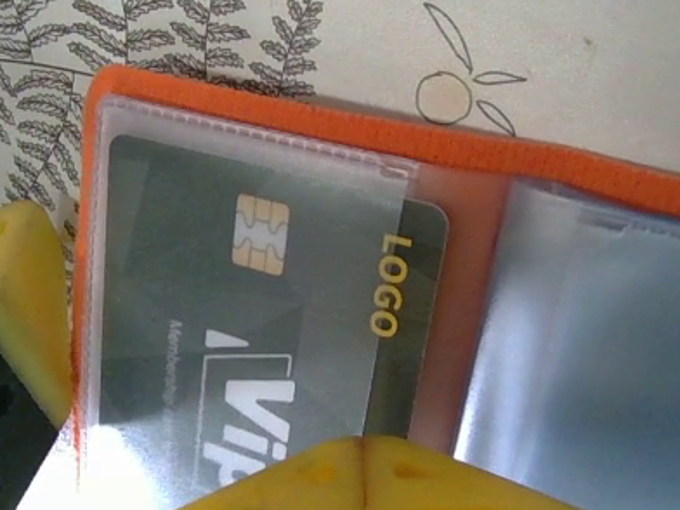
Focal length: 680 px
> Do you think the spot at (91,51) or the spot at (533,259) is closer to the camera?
Going with the spot at (533,259).
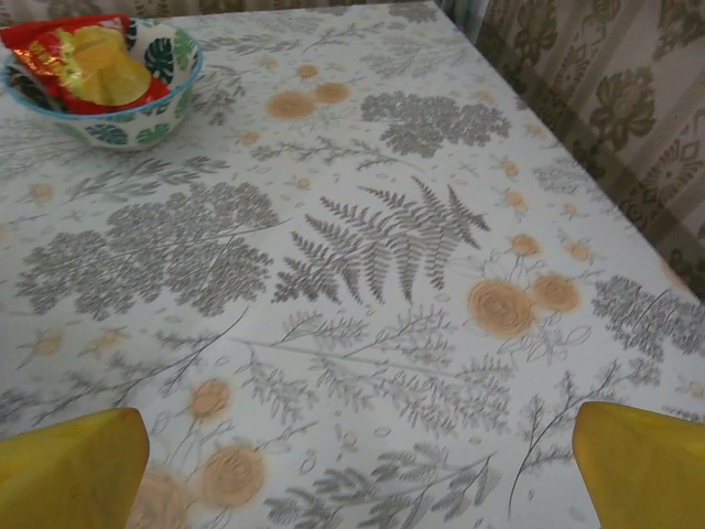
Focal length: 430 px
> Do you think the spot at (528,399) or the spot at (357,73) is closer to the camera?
Going with the spot at (528,399).
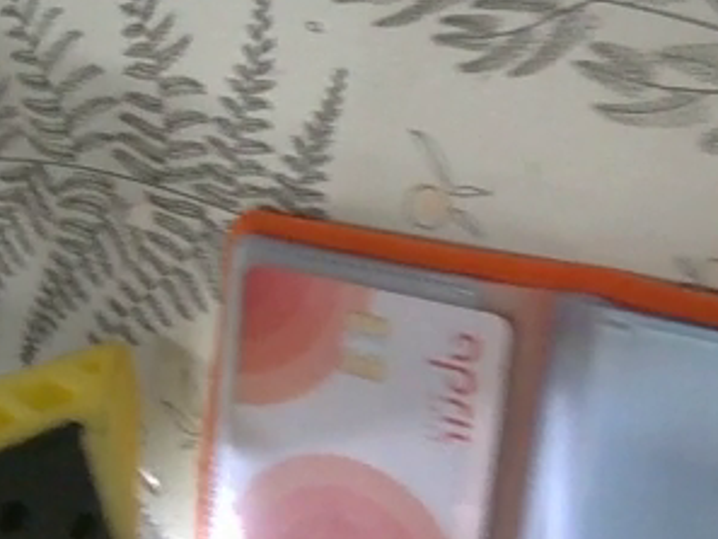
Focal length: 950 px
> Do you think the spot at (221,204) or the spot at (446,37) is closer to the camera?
Going with the spot at (446,37).
